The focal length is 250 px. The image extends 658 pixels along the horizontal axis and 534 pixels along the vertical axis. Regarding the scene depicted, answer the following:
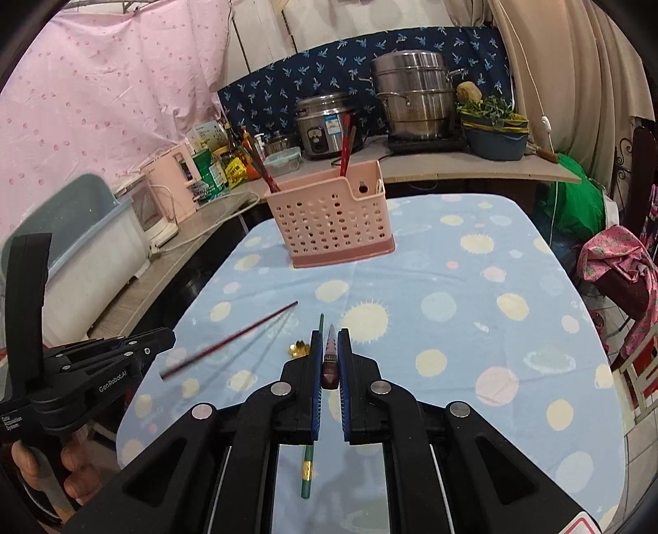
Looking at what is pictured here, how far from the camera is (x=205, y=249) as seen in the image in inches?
28.95

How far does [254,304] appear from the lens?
41.3cm

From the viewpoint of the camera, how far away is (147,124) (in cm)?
66.5

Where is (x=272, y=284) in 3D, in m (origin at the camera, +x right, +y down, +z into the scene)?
(-0.102, 0.015, 0.442)

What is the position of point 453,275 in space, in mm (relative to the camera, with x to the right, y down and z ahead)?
(176, -1, 336)

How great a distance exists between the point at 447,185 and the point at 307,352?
590 mm

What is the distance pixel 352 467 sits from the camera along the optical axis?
0.19 metres

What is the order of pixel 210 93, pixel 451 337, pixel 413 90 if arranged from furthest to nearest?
pixel 210 93
pixel 413 90
pixel 451 337

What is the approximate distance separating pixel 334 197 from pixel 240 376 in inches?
11.32

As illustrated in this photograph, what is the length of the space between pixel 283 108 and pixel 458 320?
1.25 metres

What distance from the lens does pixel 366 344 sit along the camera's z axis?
296mm

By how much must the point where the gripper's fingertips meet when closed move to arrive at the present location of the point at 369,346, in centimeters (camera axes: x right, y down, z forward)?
(4.4, 4.7, 16.2)

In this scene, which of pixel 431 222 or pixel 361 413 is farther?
pixel 431 222

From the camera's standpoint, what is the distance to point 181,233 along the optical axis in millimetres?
639

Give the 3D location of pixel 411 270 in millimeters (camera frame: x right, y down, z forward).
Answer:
(122, -8, 370)

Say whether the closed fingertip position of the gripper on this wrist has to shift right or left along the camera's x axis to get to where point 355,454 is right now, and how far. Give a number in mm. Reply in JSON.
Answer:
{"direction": "right", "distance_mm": 22}

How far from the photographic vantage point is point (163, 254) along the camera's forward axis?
560 millimetres

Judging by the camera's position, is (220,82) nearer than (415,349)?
No

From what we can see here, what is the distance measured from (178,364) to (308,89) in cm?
121.1

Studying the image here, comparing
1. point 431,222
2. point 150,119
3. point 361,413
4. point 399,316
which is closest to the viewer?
point 361,413

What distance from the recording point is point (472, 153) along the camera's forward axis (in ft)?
2.25

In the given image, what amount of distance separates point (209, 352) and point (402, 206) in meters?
0.48

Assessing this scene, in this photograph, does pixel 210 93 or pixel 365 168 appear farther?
pixel 210 93

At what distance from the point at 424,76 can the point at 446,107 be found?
0.437 ft

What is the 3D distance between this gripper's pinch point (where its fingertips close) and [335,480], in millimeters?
160

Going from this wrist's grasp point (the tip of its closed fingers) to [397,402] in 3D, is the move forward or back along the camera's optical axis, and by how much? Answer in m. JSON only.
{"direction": "back", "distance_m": 0.063}

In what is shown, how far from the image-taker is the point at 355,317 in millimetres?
332
